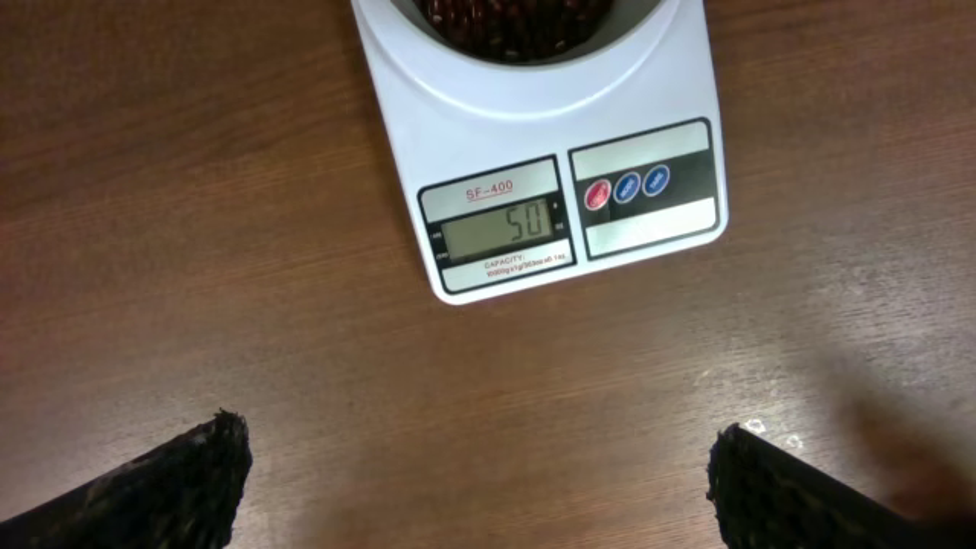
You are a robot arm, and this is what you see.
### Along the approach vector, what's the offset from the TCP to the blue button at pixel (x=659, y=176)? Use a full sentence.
The blue button at pixel (x=659, y=176) lies ahead of the gripper tips, along the gripper axis, by 16.4 cm.

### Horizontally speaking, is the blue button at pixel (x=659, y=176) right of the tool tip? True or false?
True

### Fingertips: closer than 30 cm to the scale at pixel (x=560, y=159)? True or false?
True

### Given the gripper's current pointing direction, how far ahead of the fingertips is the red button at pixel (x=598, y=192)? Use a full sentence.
Looking down the gripper's axis, the fingertips are behind the red button at pixel (x=598, y=192) by 16.2 cm.

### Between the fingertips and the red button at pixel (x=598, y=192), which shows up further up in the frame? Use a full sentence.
The red button at pixel (x=598, y=192) is further up in the frame.

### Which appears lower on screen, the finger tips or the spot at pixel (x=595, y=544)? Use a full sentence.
In the picture, the spot at pixel (x=595, y=544) appears lower than the finger tips.

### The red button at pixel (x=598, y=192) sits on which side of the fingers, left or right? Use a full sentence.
The side of the gripper that the red button at pixel (x=598, y=192) is on is the right.

